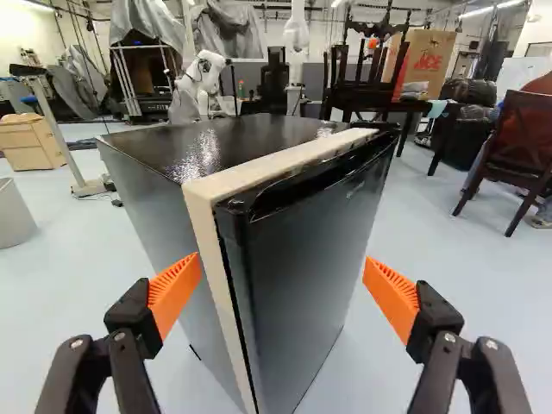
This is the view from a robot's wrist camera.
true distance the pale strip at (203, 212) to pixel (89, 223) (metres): 1.92
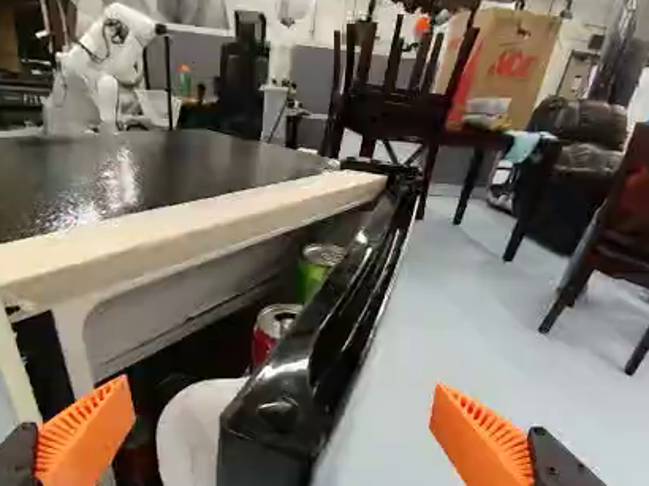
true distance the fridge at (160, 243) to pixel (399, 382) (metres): 1.28
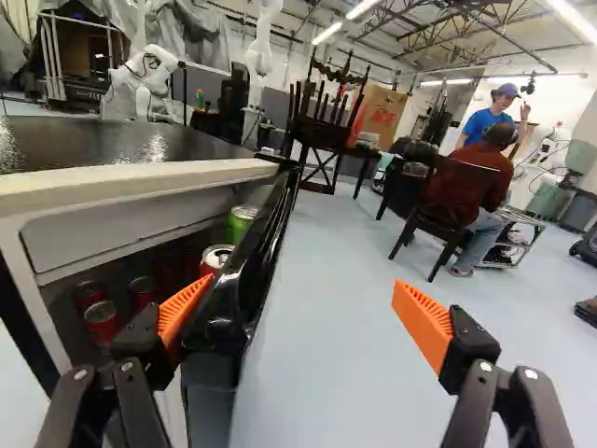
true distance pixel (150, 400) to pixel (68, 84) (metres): 6.05
